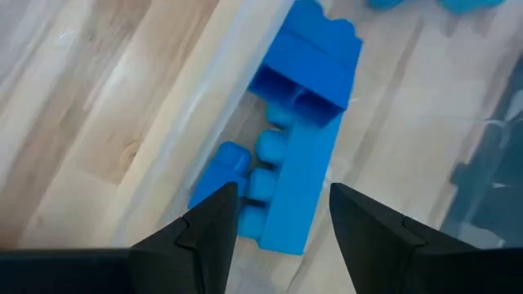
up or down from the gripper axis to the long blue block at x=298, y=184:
Down
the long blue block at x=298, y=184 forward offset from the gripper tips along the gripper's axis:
8 cm
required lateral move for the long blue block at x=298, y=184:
Right
